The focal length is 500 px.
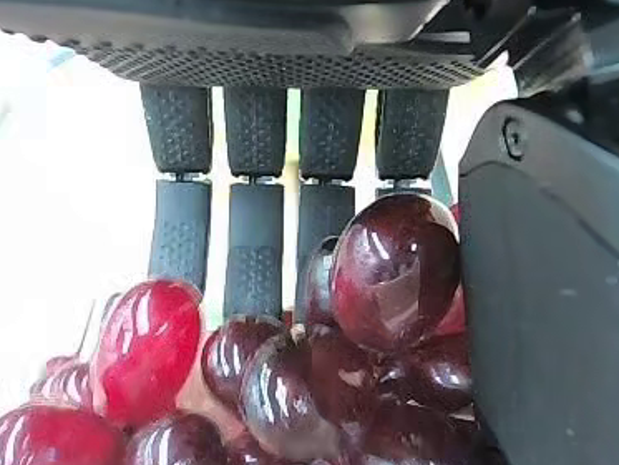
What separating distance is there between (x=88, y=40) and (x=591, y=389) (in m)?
0.08

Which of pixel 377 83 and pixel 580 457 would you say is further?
pixel 377 83

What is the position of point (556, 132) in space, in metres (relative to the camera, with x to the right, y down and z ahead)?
(0.026, -0.011, 0.055)

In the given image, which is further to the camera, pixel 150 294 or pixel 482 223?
pixel 150 294

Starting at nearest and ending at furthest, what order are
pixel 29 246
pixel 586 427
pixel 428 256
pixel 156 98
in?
pixel 586 427
pixel 428 256
pixel 156 98
pixel 29 246

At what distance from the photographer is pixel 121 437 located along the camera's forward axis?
10.5cm

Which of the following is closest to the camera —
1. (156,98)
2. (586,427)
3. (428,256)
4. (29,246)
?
(586,427)

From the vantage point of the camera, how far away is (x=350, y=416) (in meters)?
0.09

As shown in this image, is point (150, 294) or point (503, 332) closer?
point (503, 332)

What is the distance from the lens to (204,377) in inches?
4.22

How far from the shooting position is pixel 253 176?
13.6cm

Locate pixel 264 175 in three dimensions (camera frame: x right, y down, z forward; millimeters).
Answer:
(-12, -16, 136)

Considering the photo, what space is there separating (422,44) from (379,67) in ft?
0.03

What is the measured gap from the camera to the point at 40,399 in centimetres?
11.1

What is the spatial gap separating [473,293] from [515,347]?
11 mm

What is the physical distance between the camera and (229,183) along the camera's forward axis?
0.469ft

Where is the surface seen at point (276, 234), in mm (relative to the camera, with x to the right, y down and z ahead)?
(-9, 0, 134)

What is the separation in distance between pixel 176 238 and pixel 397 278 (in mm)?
64

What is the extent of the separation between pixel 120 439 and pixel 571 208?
0.316 ft

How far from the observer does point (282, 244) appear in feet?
0.44

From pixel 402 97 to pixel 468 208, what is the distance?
0.157 ft

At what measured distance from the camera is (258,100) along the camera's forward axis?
11.9 cm

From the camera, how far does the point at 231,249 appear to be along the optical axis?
0.13 metres
